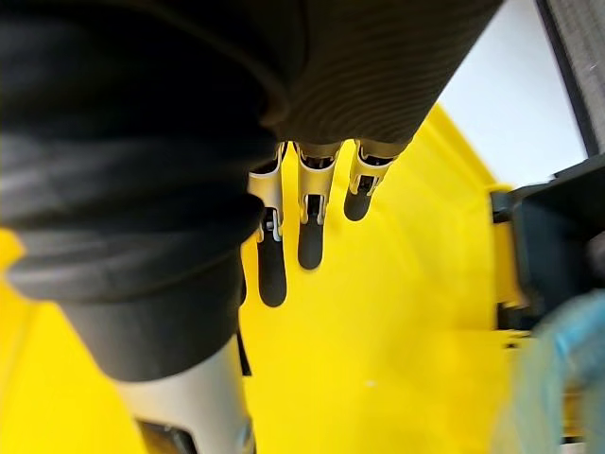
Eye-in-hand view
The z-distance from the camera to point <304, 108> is 69 millimeters.
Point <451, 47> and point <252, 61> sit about 40 millimeters from each other.
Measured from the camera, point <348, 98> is 67 millimeters away.
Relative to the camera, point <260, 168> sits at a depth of 121 millimeters.
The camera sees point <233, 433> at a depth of 73 millimeters.
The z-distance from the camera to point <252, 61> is 47 millimeters.
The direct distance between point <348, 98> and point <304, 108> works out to 10 millimeters.
